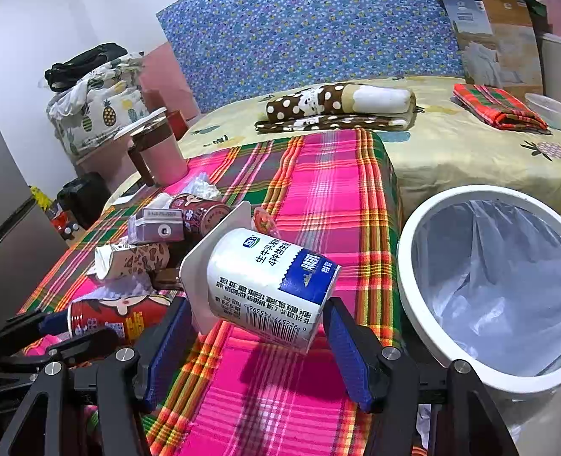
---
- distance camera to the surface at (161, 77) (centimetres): 141
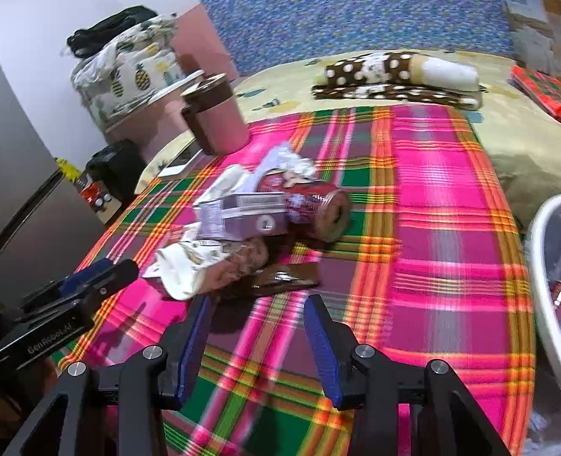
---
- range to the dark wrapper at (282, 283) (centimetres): 21
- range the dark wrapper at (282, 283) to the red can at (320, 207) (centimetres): 7
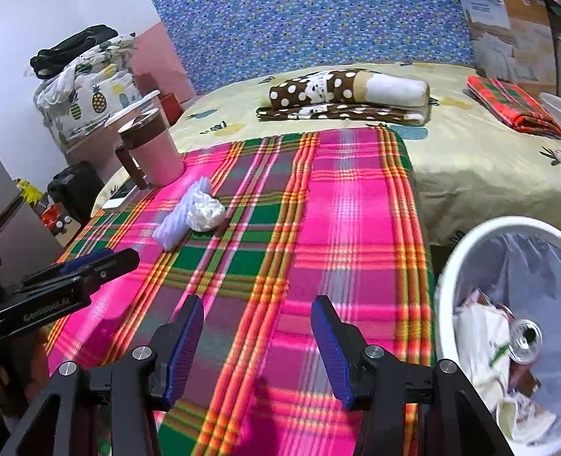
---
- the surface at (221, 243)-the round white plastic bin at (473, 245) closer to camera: round white plastic bin at (473, 245)
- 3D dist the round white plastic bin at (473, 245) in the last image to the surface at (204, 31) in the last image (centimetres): 156
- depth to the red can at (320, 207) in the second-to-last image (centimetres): 21
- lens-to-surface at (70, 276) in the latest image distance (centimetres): 13
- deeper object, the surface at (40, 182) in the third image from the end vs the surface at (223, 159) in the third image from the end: surface at (40, 182) in the third image from the end
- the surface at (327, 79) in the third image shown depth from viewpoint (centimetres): 64
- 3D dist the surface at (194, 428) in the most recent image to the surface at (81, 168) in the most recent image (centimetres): 125
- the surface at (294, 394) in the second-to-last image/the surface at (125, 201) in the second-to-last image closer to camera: surface at (294, 394) in the second-to-last image
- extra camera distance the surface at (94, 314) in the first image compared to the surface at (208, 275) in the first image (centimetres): 3
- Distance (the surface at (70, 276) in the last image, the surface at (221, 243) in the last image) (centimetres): 18
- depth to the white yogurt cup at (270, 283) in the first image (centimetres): 11
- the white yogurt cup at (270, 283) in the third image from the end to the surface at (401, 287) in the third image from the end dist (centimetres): 13
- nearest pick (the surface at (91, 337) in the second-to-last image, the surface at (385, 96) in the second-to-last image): surface at (91, 337) in the second-to-last image
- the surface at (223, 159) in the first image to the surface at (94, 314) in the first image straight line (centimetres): 43
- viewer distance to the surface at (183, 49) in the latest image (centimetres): 122
